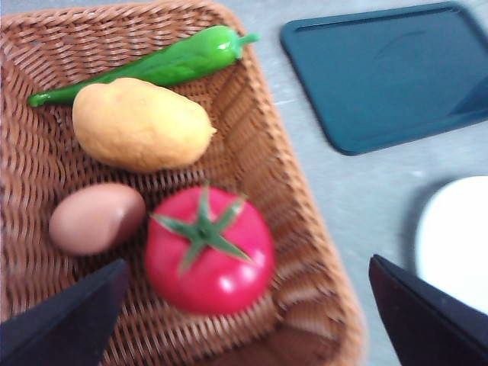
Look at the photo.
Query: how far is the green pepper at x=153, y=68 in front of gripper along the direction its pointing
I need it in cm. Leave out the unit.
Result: 18.9
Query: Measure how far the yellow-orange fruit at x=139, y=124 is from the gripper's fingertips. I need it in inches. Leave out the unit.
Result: 5.9
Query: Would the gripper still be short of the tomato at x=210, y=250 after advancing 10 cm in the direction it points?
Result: No
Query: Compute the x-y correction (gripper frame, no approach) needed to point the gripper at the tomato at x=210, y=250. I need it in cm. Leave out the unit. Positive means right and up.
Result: [-2.3, -3.3]
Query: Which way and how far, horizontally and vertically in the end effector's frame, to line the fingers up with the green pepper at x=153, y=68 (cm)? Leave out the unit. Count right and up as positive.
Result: [-7.8, 6.0]
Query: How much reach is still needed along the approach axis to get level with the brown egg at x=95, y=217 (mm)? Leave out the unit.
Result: 96
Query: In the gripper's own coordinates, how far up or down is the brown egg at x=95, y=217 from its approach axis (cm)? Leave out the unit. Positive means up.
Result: -2.8
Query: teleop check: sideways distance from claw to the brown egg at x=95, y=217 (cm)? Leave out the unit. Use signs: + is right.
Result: -10.0
